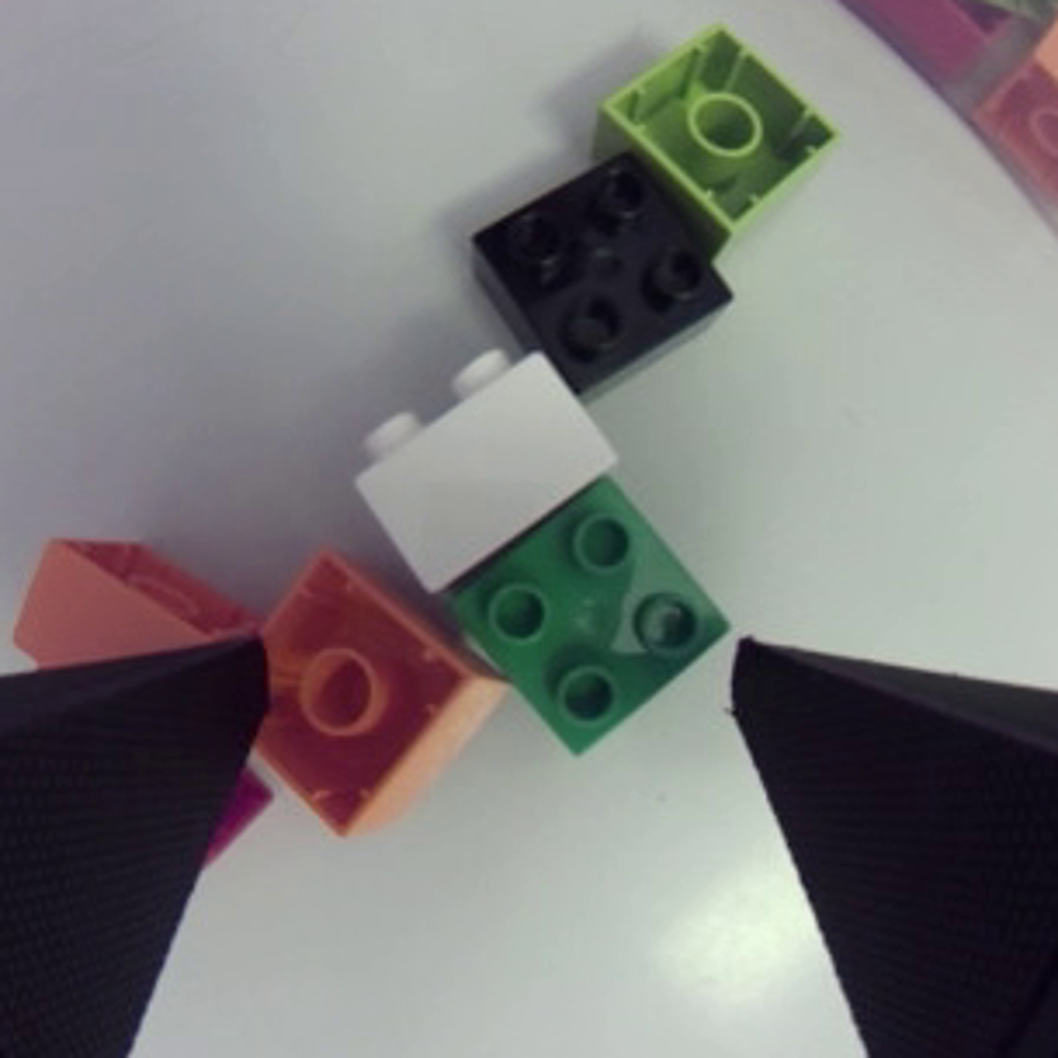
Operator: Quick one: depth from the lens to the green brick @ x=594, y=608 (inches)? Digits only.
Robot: 4.5
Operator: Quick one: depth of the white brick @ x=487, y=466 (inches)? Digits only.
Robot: 4.2
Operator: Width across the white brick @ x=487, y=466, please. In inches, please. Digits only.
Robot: 0.8
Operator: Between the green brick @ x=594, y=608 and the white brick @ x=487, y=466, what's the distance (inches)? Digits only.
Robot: 1.1
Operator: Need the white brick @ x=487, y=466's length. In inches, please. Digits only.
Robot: 1.2
